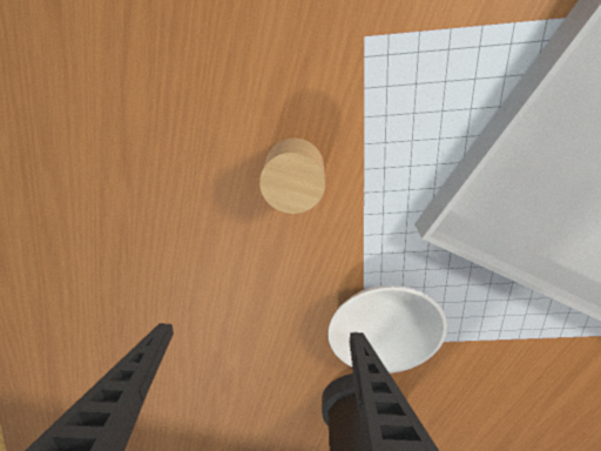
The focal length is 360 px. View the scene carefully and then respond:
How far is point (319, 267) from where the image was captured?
1.039ft

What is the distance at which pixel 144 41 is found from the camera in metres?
0.234

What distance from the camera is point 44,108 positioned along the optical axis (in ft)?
0.841

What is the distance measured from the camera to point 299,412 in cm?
41.8

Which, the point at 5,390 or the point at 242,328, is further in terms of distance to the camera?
the point at 5,390

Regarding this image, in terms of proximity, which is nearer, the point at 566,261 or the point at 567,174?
the point at 567,174

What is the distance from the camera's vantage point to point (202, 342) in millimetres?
366

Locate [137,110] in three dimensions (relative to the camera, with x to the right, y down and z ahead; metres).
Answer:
(-0.116, -0.082, 0.255)

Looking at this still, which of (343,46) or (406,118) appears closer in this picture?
(343,46)

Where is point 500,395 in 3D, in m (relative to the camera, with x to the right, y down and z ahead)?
(0.220, 0.187, 0.393)

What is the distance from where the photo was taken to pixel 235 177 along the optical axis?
0.278m

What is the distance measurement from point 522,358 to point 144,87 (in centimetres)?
42.4

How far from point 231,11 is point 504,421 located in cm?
49.5

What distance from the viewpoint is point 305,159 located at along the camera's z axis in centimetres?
23.3

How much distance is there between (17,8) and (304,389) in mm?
406

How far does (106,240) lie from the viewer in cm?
30.9

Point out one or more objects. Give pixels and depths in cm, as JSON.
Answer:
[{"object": "cylinder", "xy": [292, 176], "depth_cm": 23.9}, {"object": "bowl", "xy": [390, 325], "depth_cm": 34.2}]

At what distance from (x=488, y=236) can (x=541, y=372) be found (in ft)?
0.632
